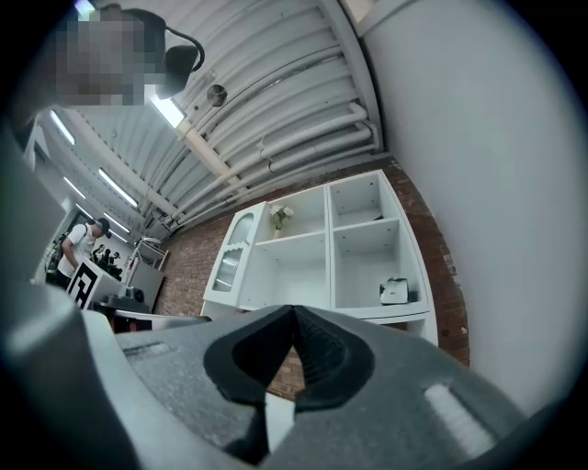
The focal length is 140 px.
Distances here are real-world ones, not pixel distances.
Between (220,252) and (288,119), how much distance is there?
1.615m

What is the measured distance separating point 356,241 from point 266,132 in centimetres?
169.4

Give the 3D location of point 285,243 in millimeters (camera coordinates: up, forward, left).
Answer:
(-55, 712, 51)

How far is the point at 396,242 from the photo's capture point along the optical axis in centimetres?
54.8

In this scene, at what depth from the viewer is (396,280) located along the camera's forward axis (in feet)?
1.183

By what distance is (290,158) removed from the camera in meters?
1.347

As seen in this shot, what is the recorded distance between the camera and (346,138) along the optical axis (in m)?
1.087

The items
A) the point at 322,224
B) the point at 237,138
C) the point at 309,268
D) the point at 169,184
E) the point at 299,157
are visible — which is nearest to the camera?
the point at 309,268

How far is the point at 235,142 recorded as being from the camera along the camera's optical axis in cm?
163.5

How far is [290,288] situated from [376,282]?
1.552 ft

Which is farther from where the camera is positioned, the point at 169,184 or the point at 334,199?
the point at 169,184

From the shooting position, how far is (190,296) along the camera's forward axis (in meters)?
1.381

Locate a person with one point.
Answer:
(78, 245)

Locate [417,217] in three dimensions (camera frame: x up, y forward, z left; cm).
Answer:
(10.7, 75.0, -82.1)

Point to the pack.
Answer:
(395, 292)

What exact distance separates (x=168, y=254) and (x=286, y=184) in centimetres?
335.9

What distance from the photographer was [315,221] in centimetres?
101.0

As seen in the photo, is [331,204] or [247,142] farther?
[247,142]

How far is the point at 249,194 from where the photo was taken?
1847 millimetres
